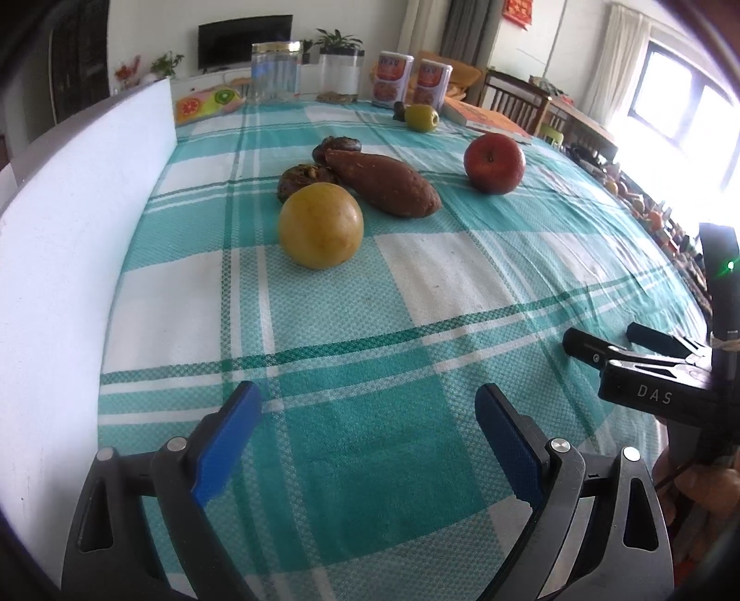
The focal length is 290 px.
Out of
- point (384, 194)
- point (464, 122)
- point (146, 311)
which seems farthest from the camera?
point (464, 122)

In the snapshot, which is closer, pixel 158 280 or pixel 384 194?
pixel 158 280

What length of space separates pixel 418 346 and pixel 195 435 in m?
0.11

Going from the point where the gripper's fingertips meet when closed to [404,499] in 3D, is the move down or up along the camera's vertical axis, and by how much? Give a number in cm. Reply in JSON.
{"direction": "down", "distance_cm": 4.4}

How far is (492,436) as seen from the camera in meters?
0.09

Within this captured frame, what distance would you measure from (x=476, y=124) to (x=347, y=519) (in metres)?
0.61

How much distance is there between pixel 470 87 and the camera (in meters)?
1.80

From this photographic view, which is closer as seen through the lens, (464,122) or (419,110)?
(419,110)

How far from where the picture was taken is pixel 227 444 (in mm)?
77

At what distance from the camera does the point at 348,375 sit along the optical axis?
12.9cm

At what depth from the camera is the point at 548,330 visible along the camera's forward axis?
6.45 inches

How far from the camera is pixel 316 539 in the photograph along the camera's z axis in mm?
82

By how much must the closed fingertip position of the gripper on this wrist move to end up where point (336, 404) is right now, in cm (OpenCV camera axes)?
(-1.3, 0.8, -1.1)

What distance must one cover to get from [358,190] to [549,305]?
16.7cm

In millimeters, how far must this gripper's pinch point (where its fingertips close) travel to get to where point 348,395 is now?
12

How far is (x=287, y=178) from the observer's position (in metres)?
0.19

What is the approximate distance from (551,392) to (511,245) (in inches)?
5.14

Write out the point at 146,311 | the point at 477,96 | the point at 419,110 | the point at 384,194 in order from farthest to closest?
the point at 477,96 > the point at 419,110 > the point at 384,194 > the point at 146,311

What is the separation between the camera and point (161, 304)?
0.13 meters

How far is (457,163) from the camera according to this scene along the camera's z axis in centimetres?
31.2

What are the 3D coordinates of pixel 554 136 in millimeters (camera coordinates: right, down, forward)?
(1461, -1318, 1561)

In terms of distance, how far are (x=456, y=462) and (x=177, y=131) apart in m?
0.51

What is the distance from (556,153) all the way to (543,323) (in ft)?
2.26

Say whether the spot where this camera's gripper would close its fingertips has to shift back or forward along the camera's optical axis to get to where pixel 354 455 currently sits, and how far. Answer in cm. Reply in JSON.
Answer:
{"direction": "back", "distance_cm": 2.4}

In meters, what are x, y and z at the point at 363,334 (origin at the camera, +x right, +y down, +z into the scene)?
(-0.002, 0.014, 0.143)

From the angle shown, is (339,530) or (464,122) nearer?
(339,530)

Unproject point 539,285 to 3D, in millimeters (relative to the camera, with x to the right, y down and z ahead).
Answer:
(133, -15, 190)
